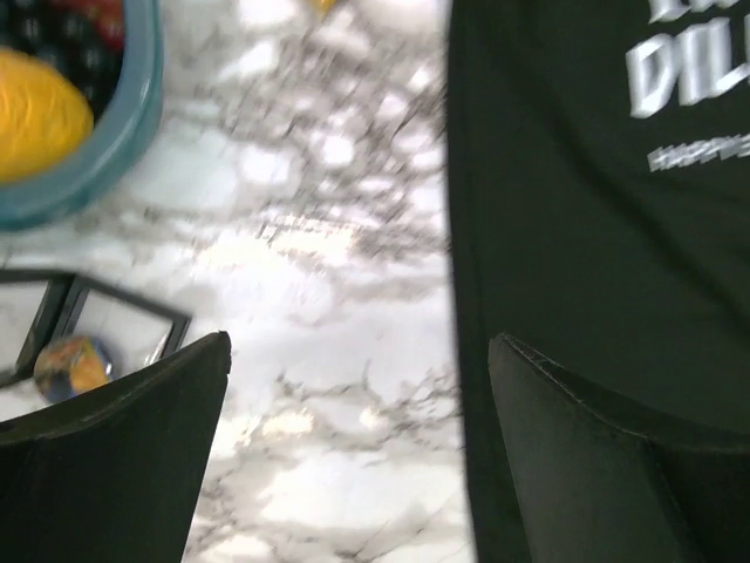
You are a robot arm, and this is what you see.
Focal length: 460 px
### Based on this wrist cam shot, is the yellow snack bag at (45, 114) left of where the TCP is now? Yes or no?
yes

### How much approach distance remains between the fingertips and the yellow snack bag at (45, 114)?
98 mm

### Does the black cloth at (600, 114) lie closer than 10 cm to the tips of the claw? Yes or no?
no

